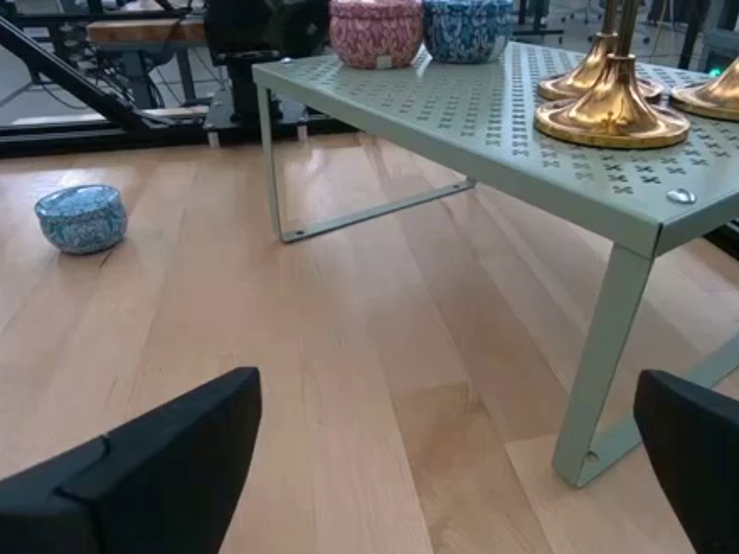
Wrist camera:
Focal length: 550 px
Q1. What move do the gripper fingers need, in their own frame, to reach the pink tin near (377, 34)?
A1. You'd move 0.028 metres to the left, 0.094 metres up and 0.293 metres forward.

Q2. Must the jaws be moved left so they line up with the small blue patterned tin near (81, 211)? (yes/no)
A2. yes

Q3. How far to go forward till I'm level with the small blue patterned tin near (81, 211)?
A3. That'd be 0.318 metres.

